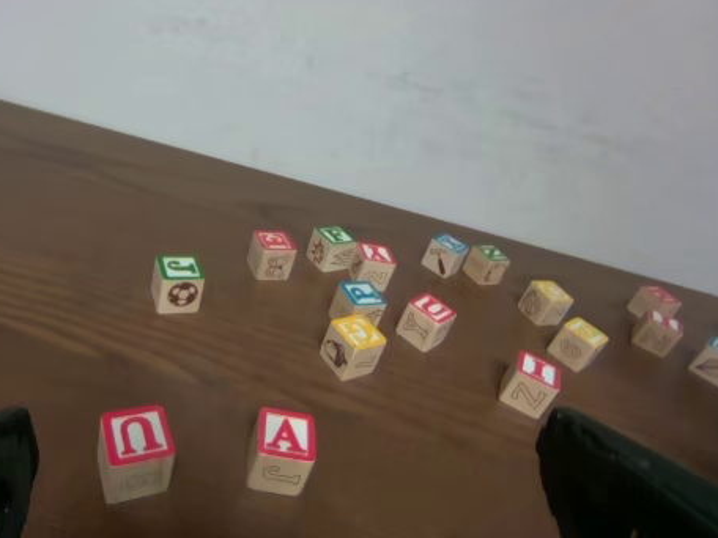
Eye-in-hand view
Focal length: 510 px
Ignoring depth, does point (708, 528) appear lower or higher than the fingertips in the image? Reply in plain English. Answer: In the image, point (708, 528) appears lower than the fingertips.
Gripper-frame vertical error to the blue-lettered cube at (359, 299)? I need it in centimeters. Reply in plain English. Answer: The up/down move of the end effector in its own frame that lines it up with the blue-lettered cube at (359, 299) is 12.7 centimeters down.
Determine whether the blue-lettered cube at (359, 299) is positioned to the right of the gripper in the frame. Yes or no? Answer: yes
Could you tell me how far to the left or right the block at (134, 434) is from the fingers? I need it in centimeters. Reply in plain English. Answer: To line the gripper up with the block at (134, 434), it needs to move 7.0 centimeters to the left.
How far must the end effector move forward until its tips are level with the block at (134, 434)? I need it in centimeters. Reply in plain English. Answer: The approach-axis offset between the TCP and the block at (134, 434) is 10.9 centimeters.
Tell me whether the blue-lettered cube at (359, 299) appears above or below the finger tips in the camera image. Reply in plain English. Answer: In the camera image, the blue-lettered cube at (359, 299) is above the finger tips.
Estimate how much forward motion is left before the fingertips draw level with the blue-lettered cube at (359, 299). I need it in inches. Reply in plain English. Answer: In the pointing direction, the distance still to close between the jaws and the blue-lettered cube at (359, 299) is 10.3 inches.
